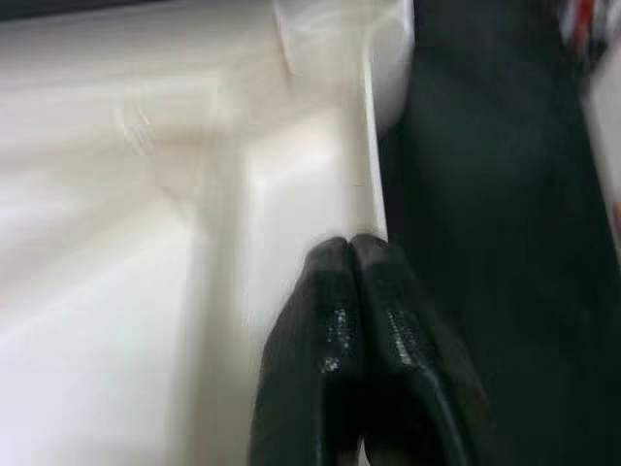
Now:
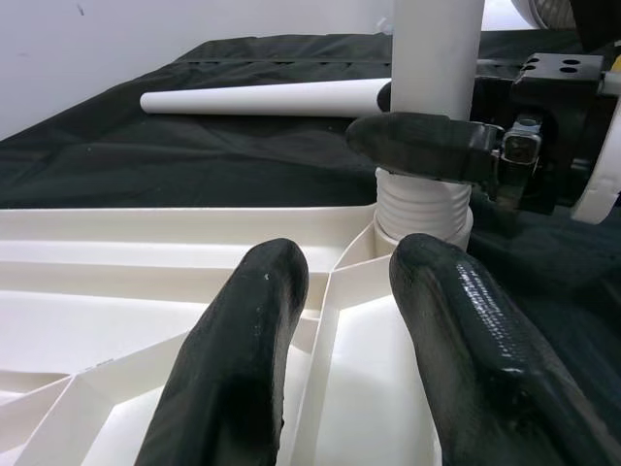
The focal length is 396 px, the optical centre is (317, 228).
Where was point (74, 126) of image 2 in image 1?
out of view
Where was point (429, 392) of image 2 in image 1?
on the gripper
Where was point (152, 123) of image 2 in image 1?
out of view
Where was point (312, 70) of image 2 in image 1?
out of view
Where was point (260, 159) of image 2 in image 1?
out of view
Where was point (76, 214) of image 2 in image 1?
out of view
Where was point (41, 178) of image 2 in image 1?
out of view
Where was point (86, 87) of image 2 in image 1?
out of view
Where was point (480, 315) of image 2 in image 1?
on the gripper
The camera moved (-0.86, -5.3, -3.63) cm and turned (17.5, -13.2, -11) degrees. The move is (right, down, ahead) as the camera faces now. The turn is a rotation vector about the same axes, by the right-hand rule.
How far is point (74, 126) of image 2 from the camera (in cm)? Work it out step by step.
Match in image 1: out of view, so can't triangulate
Estimated depth ≈ 44.9 cm
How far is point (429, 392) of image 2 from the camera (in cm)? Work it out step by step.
Match in image 1: it moves with the camera, so can't triangulate
Estimated depth ≈ 7.7 cm
